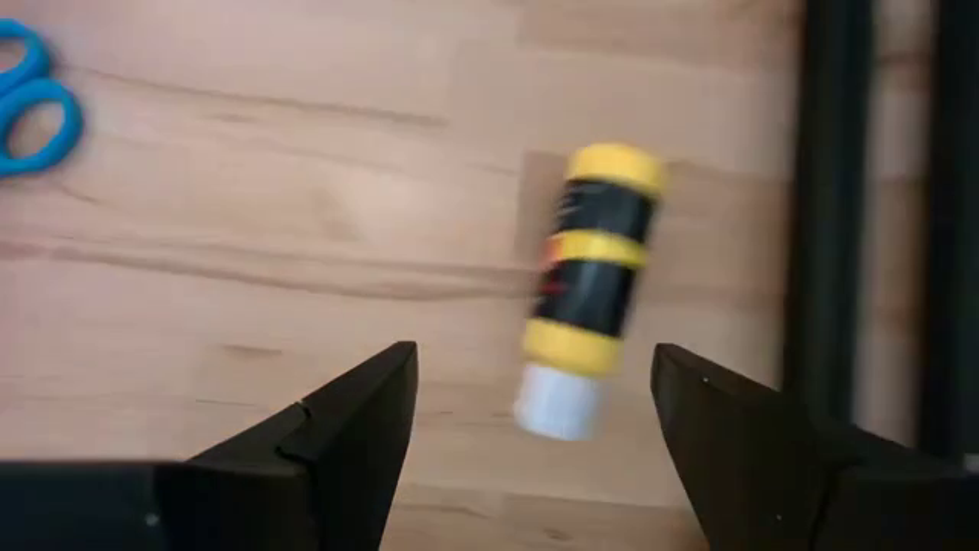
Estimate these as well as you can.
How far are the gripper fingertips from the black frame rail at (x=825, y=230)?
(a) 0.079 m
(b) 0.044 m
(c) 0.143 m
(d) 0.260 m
c
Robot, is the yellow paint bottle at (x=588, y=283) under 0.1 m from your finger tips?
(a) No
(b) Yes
b
